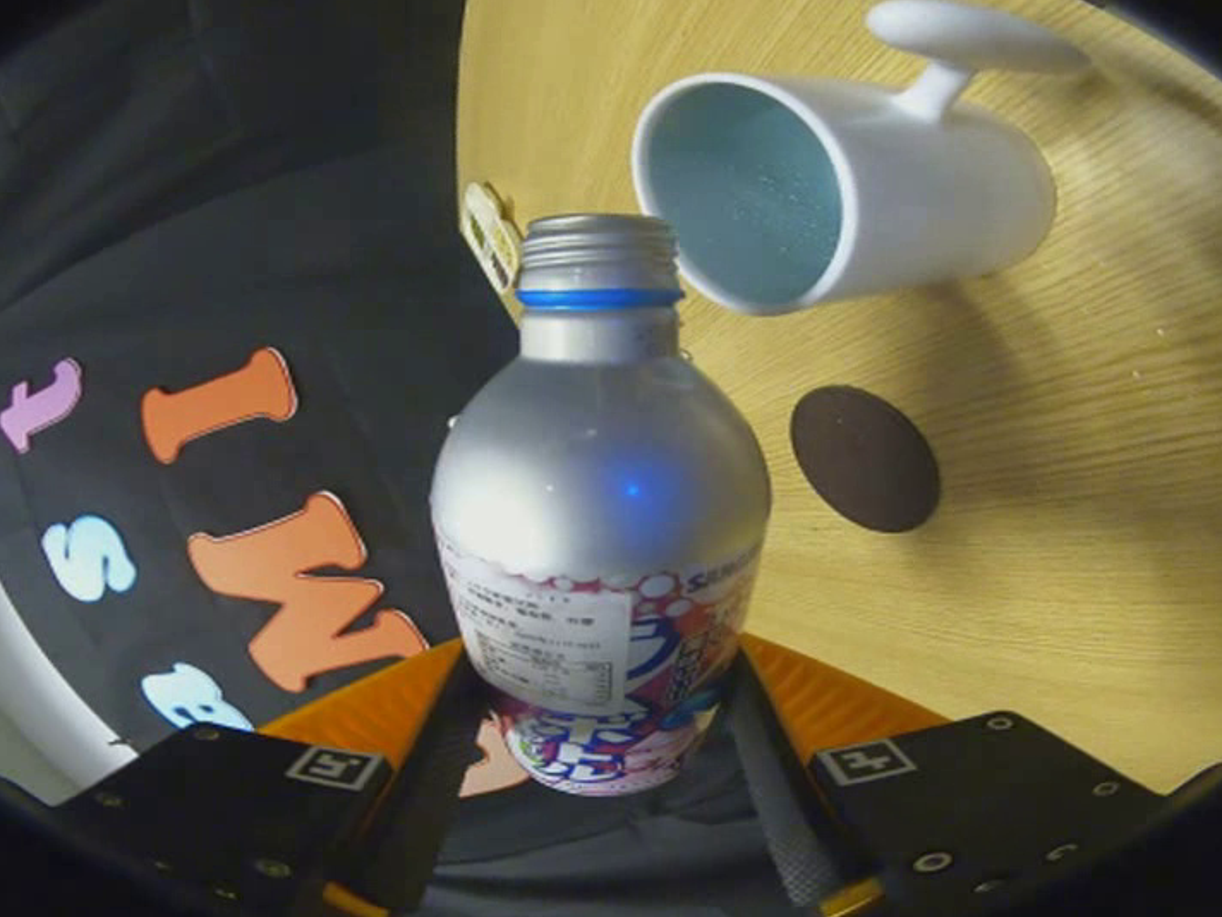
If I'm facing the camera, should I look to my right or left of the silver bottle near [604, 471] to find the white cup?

Left

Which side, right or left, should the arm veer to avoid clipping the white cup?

Left

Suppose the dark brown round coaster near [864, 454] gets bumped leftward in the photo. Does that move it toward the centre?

Yes

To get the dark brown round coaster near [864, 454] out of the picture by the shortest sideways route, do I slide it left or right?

Right

